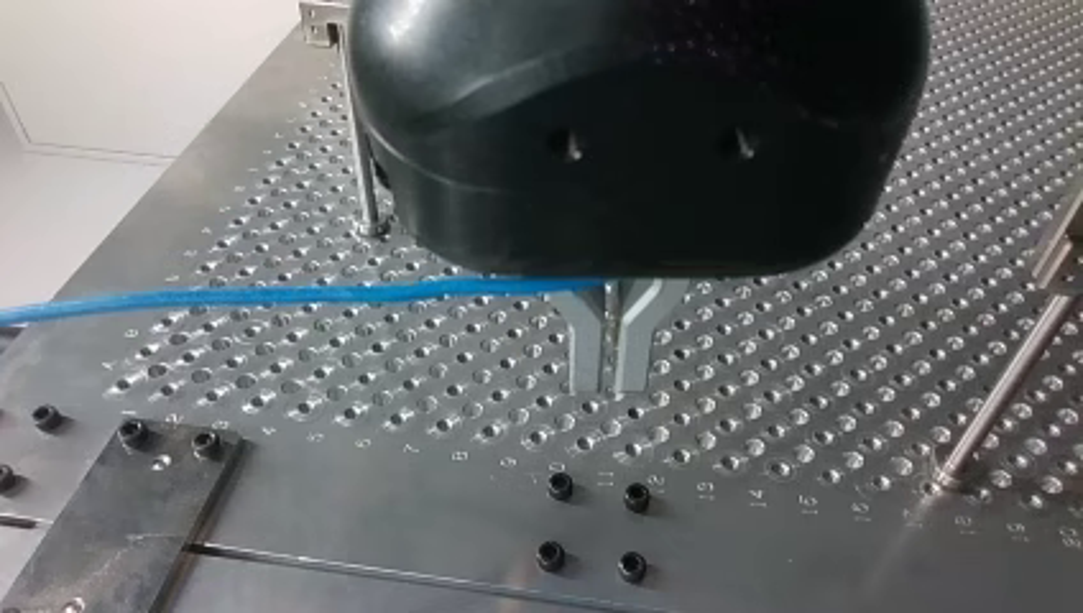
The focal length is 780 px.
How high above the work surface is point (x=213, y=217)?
Roughly 0.0 centimetres.

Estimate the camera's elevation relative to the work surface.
Roughly 25.9 centimetres.

